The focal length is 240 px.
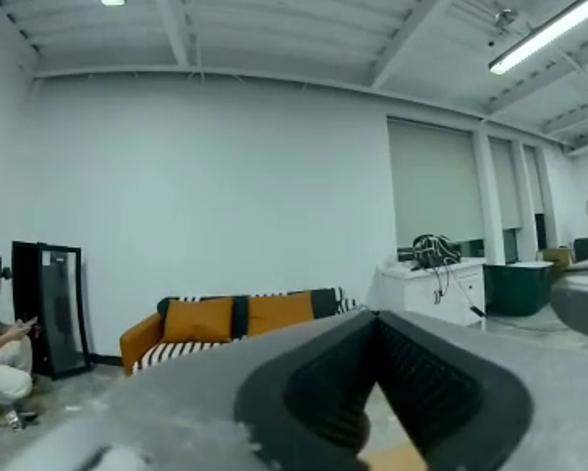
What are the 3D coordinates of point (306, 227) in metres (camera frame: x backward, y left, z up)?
(-2.195, -0.112, 0.069)

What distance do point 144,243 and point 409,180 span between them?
2601 mm

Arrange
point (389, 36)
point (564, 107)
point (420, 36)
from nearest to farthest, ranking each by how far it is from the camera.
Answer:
point (420, 36) < point (389, 36) < point (564, 107)

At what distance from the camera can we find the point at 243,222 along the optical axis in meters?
2.140

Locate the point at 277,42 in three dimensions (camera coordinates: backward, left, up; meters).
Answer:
(-1.815, 0.244, 1.675)

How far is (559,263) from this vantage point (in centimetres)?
203.6

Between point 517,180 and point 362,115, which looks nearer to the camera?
point 362,115

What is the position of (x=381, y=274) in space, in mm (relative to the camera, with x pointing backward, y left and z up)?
(-2169, -784, -378)

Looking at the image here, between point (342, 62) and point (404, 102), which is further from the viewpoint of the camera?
point (404, 102)

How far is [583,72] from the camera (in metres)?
0.943

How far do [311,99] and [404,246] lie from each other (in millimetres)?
1804

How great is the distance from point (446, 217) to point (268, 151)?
2100 millimetres

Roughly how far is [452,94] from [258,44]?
7.554 ft

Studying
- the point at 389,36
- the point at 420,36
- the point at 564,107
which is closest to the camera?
the point at 420,36

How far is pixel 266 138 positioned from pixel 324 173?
0.631 meters

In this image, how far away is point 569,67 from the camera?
1069 mm

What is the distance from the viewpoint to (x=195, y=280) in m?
2.095

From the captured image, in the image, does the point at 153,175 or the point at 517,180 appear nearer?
the point at 153,175

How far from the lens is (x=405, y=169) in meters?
2.404

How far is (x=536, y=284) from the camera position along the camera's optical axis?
1713 mm

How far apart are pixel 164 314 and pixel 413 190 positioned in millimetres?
2611

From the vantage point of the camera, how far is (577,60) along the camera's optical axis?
3.137 feet

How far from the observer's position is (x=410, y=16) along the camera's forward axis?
4.174 feet
